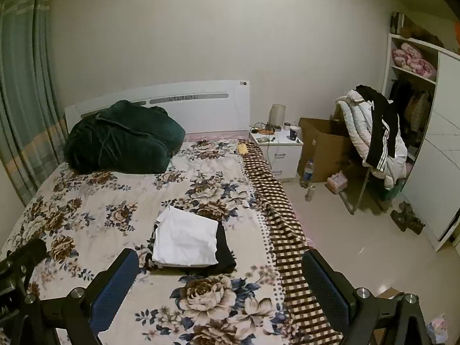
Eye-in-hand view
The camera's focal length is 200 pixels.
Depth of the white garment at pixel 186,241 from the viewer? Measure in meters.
0.68 m.
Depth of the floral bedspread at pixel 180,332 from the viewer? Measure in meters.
0.51 m.
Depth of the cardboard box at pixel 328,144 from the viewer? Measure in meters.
1.61 m.
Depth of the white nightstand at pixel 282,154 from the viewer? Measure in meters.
1.70 m.
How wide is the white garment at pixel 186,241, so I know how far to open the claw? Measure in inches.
9 in.
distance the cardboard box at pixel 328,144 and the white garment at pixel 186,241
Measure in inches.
63 in.
